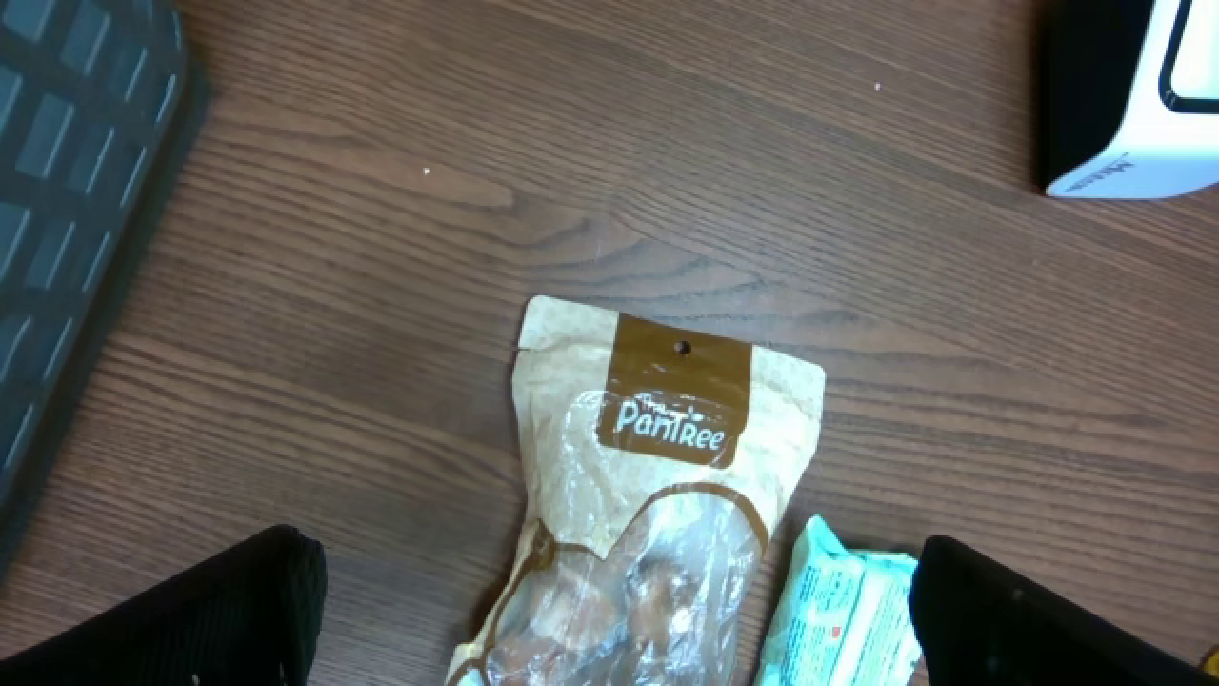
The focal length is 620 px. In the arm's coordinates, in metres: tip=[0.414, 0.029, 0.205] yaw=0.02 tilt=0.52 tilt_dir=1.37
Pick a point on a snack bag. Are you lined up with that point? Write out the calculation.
Snack bag: at (671, 412)
Going straight down, the gripper lands at: (558, 440)
Offset right in the image ≈ 0.051 m
Offset up in the image ≈ 0.012 m
Image right, in the arm's axes = (cos(yaw), sin(yaw)) = (cos(0.02), sin(0.02)) = (1.000, 0.020)
Image up, in the arm's axes = (-sin(yaw), cos(yaw)) = (-0.020, 1.000)
Move = offset right × image right + offset up × image up = 0.051 × (1.000, 0.020) + 0.012 × (-0.020, 1.000) = (0.051, 0.013) m
New position = tip + move = (0.414, 0.029) + (0.051, 0.013) = (0.465, 0.042) m
Length of the move = √(0.051² + 0.013²) = 0.053 m
Lined up (within 0.02 m)? 0.053 ≥ 0.02, so no
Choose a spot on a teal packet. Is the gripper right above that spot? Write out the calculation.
Teal packet: at (840, 637)
Going straight down, the gripper lands at: (558, 440)
Offset right in the image ≈ 0.133 m
Offset up in the image ≈ -0.094 m
Image right, in the arm's axes = (cos(yaw), sin(yaw)) = (cos(0.02), sin(0.02)) = (1.000, 0.020)
Image up, in the arm's axes = (-sin(yaw), cos(yaw)) = (-0.020, 1.000)
Move = offset right × image right + offset up × image up = 0.133 × (1.000, 0.020) + (-0.094) × (-0.020, 1.000) = (0.135, -0.091) m
New position = tip + move = (0.414, 0.029) + (0.135, -0.091) = (0.549, -0.062) m
Length of the move = √(0.135² + (-0.091)²) = 0.163 m
Lined up (within 0.02 m)? 0.163 ≥ 0.02, so no
